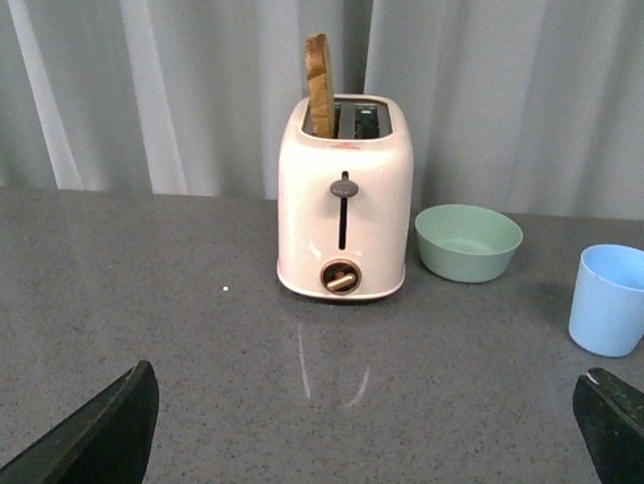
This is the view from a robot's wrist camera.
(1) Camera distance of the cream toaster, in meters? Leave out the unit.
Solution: 0.470
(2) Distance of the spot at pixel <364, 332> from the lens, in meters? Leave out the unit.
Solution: 0.507
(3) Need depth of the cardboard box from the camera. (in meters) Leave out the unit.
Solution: not in this picture
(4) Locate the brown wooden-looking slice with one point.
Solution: <318, 84>
